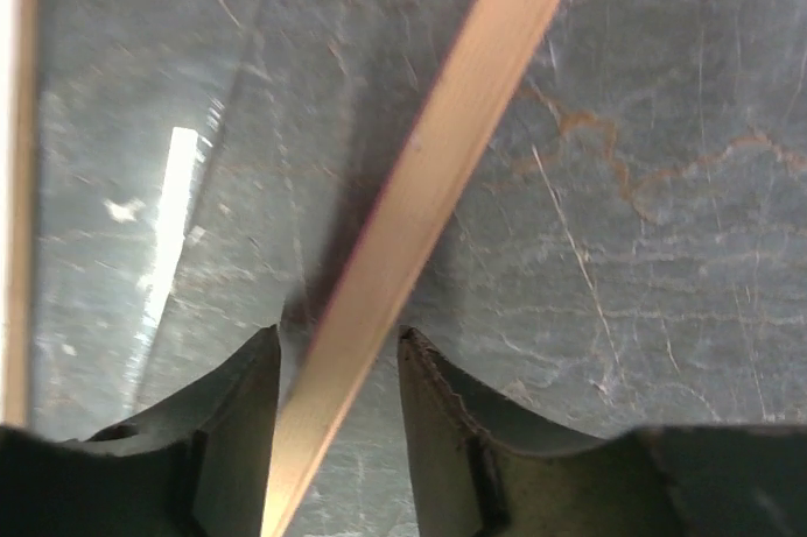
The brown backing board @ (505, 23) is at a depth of thirteen centimetres.
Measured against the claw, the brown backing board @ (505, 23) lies right.
